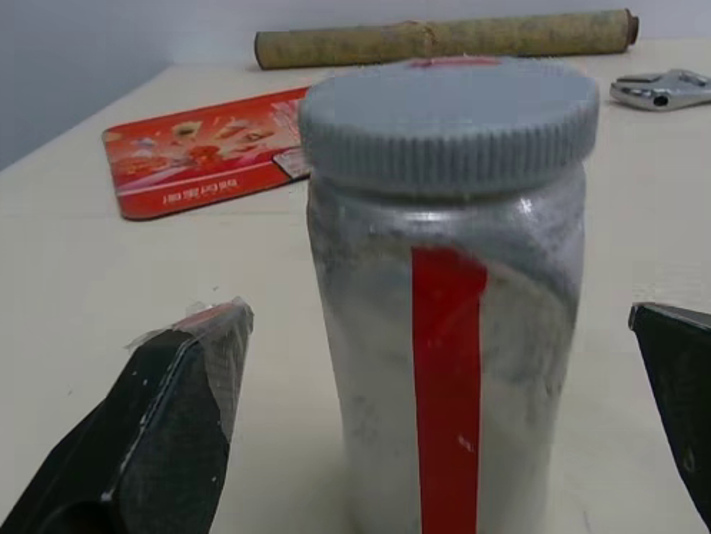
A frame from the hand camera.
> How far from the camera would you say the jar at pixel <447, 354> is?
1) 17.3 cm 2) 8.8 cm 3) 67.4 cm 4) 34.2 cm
2
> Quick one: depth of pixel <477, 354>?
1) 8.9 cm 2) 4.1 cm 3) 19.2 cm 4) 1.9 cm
1
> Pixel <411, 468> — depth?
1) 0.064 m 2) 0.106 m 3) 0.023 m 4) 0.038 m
2
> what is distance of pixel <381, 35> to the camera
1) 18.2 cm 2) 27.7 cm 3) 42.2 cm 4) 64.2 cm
4
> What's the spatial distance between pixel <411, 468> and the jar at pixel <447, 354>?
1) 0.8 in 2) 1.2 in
2
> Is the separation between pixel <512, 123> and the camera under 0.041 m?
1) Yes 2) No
2
